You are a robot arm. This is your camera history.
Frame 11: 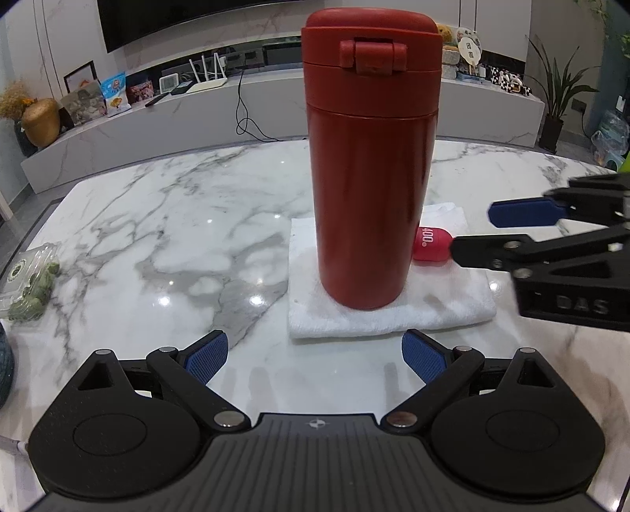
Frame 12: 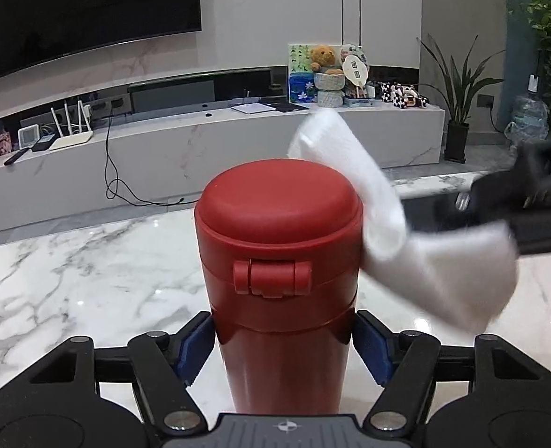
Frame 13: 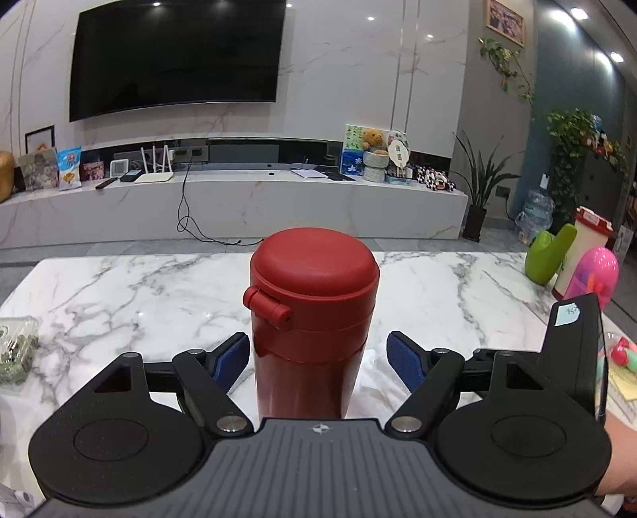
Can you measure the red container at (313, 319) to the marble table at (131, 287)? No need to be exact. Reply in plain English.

Around 394 mm.

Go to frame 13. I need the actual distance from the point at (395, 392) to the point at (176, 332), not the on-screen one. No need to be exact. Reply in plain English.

About 260 mm.

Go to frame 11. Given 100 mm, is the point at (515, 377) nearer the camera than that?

Yes

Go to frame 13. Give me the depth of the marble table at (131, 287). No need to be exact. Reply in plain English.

That's 387 mm.

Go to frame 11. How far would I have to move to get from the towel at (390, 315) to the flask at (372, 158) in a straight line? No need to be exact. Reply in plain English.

Roughly 113 mm.

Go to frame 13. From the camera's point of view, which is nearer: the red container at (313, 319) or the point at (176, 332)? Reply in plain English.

The red container at (313, 319) is closer to the camera.

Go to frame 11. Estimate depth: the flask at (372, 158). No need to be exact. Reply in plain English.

I'd say 121 mm.

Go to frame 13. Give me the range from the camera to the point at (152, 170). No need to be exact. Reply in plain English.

Somewhere near 1409 mm.

